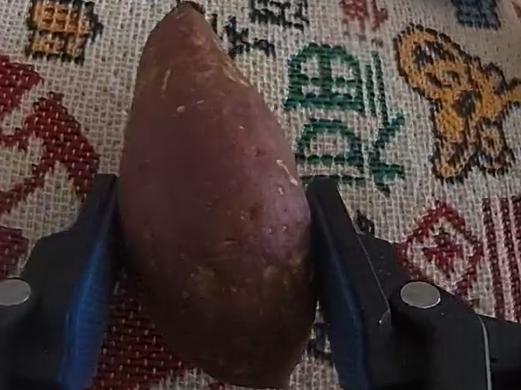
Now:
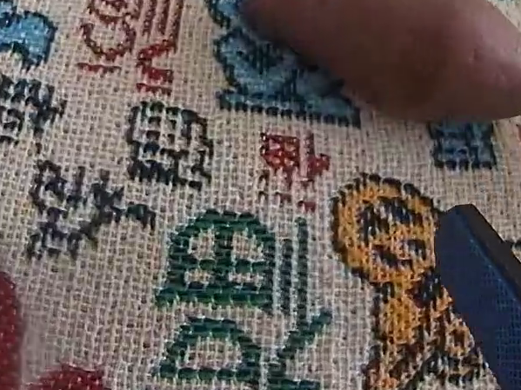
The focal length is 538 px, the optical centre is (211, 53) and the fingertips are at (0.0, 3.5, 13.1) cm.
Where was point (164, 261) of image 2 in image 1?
[285, 78]
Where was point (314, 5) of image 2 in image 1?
out of view
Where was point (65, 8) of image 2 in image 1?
out of view
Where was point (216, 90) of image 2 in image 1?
out of view
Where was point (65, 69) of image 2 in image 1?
out of view
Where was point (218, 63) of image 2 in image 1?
out of view
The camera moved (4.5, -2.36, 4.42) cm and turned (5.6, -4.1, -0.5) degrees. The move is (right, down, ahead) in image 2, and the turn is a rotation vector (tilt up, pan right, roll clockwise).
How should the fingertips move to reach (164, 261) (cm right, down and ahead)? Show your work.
Same point in image 1: (285, 78)
Lens distortion: noticeable, but triangulation still works here
Without the rotation = (285, 78) rotated by (-5.6, 4.1, 0.5) degrees = (325, 133)
Parallax in x = 325 - 164 = 161 px
Pixels from centre = 325 - 211 = 114 px
Depth = (focal length * move right - pixels from centre * move ahead) / parallax = (538 * 4.5 - 114 * 4.42) / 161 = (2421 - 503.88) / 161 = 1917.12 / 161 = 11.9 cm
Right of the camera: about -1.1 cm
Down from the camera: about 4.9 cm
From the fingertips = (right, down, depth) - fingertips = (-1.1, 4.9, 11.9) - (0.0, 3.5, 13.1) = (-1.1, 1.4, -1.2) cm
If I closed now, would that point be between the fingertips? maybe
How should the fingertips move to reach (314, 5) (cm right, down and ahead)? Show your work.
Same point in image 1: out of view, so can't triangulate
Estimated depth: about 13.9 cm
Right of the camera = (x - centre x) * depth / focal length = (314 - 211) * 13.9 / 538 = 2.7 cm
Down from the camera = (y - centre y) * depth / focal length = (5 - 53) * 13.9 / 538 = -1.2 cm
From the fingertips = (right, down, depth) - fingertips = (2.7, -1.2, 13.9) - (0.0, 3.5, 13.1) = (2.7, -4.7, 0.8) cm
If I closed now, would that point be between the fingertips? no
